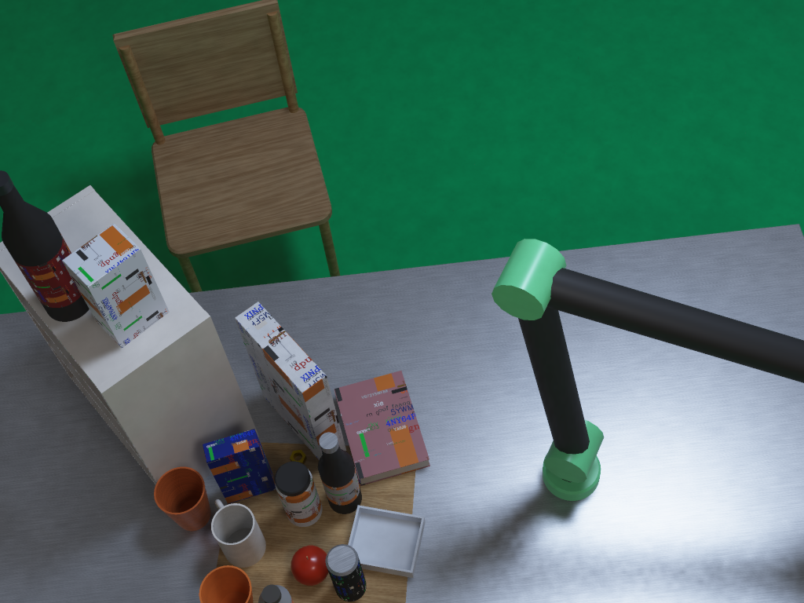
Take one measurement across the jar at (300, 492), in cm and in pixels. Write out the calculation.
Actual size ≈ 5.9 cm
Endpoints: (281, 500), (315, 487)
Size in the image = sqrt((315 - 281)^2 + (500 - 487)^2) = 36 px
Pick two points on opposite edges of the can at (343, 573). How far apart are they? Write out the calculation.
Actual size ≈ 5.1 cm
Endpoints: (331, 578), (361, 567)
Size in the image = sqrt((361 - 331)^2 + (578 - 567)^2) = 32 px
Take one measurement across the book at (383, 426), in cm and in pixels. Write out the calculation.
Actual size ≈ 12.7 cm
Endpoints: (347, 437), (415, 418)
Size in the image = sqrt((415 - 347)^2 + (437 - 418)^2) = 71 px
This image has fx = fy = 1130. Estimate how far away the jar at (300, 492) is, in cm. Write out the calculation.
Distance from the camera = focal length * actual size / size in the image = 1130 * 5.9 / 36 = 185.2 cm
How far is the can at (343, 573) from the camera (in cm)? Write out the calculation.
Distance from the camera = focal length * actual size / size in the image = 1130 * 5.1 / 32 = 180.1 cm
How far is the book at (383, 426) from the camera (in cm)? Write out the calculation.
Distance from the camera = focal length * actual size / size in the image = 1130 * 12.7 / 71 = 202.1 cm
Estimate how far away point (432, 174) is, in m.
3.59
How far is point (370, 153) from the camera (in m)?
3.66
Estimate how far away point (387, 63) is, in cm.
387.5
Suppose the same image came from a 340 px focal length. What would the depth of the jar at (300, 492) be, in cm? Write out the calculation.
Distance from the camera = focal length * actual size / size in the image = 340 * 5.9 / 36 = 55.7 cm
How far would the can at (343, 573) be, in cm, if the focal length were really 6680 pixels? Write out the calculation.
Distance from the camera = focal length * actual size / size in the image = 6680 * 5.1 / 32 = 1064.6 cm
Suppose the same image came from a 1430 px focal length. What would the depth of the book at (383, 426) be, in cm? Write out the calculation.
Distance from the camera = focal length * actual size / size in the image = 1430 * 12.7 / 71 = 255.8 cm
